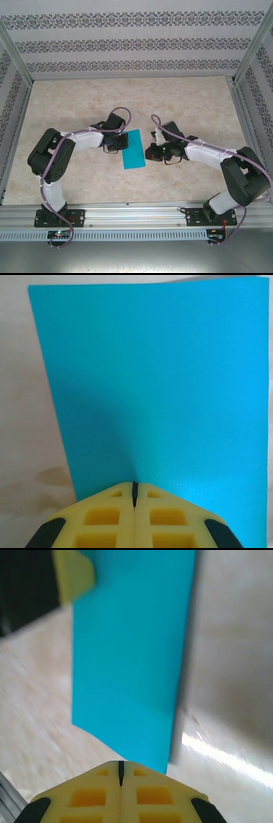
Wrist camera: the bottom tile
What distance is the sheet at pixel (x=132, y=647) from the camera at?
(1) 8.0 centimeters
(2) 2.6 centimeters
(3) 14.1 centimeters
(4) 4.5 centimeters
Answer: 3
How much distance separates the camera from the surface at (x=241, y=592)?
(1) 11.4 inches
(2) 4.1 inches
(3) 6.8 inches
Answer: 2
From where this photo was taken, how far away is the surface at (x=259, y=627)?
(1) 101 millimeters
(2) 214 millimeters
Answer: 1
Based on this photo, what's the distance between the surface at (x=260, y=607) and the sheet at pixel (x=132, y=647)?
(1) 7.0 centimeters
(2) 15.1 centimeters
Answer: 1
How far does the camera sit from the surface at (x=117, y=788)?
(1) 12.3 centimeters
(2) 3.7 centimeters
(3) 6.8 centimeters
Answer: 3
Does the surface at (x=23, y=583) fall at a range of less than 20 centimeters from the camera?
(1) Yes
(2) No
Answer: 1
